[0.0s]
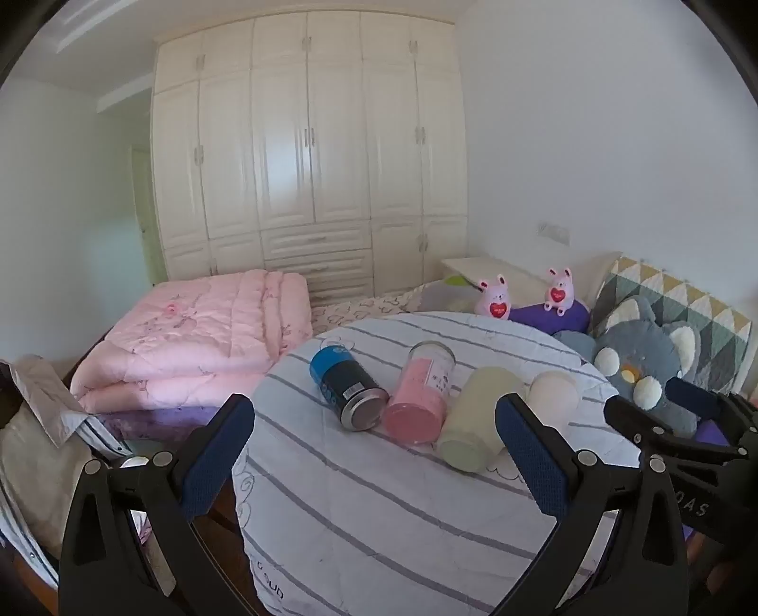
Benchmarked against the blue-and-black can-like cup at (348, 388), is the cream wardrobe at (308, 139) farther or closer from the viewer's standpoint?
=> farther
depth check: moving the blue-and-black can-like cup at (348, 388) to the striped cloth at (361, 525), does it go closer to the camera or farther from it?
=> closer
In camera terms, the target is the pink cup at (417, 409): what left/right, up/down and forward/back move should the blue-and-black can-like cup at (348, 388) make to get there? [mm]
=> right 72 millimeters, down 14 millimeters, back 35 millimeters
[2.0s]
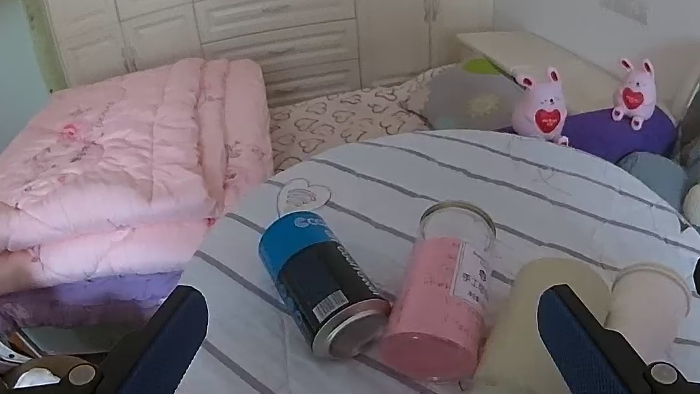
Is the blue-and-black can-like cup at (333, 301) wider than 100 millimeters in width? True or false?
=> false
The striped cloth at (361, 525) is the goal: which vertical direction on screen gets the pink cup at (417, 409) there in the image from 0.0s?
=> down
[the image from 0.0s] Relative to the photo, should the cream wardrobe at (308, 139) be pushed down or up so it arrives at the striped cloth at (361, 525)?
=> down
